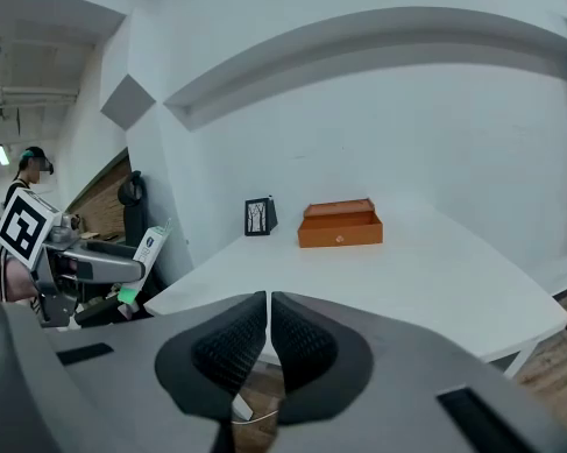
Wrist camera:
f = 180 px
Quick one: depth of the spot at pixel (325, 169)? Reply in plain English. The camera sees the spot at pixel (325, 169) at a depth of 73.6cm.
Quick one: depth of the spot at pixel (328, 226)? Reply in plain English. The camera sees the spot at pixel (328, 226) at a depth of 66.9cm.
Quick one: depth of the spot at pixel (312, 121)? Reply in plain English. The camera sees the spot at pixel (312, 121) at a depth of 68.1cm.
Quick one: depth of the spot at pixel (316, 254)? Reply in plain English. The camera sees the spot at pixel (316, 254) at a depth of 53.2cm.
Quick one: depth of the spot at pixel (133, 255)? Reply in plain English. The camera sees the spot at pixel (133, 255) at a depth of 22.6cm.
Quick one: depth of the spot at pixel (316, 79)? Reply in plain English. The camera sees the spot at pixel (316, 79) at a depth of 61.0cm.
